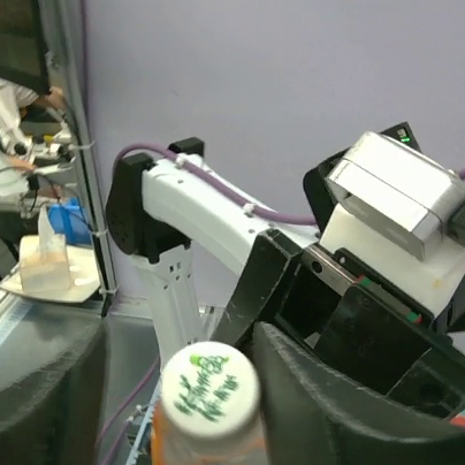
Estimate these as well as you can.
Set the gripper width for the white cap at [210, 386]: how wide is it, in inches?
1.2 inches

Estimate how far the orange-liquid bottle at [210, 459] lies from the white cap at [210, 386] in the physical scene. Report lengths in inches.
0.8 inches

